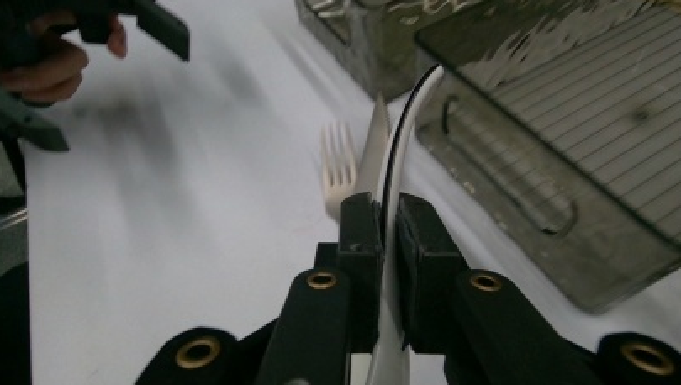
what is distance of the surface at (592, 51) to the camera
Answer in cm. It's 27.3 cm away.
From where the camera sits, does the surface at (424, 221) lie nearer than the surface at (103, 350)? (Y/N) Y
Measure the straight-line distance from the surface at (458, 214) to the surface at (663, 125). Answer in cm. Somewhere around 14.7 cm.
